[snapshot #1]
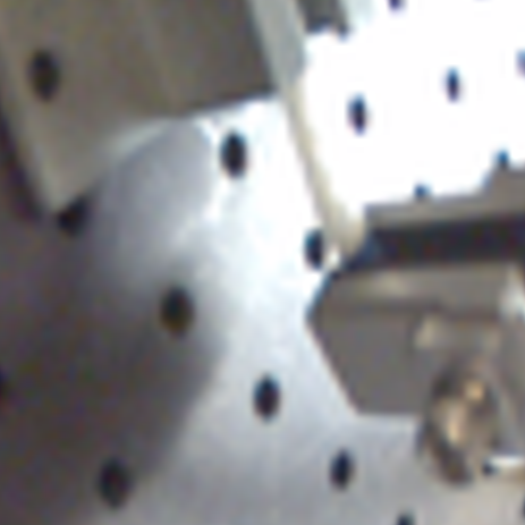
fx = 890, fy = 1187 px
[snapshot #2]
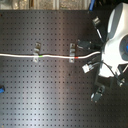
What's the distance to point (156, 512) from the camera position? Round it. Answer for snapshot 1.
6 inches.

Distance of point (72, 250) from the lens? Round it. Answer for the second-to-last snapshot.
5 inches.

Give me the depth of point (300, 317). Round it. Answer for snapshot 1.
7 inches.

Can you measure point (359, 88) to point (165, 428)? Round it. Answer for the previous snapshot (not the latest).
3 inches.

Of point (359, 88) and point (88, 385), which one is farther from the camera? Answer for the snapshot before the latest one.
Point (359, 88).

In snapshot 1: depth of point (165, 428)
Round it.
6 inches.

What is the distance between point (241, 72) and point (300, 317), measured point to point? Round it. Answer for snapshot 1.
2 inches.

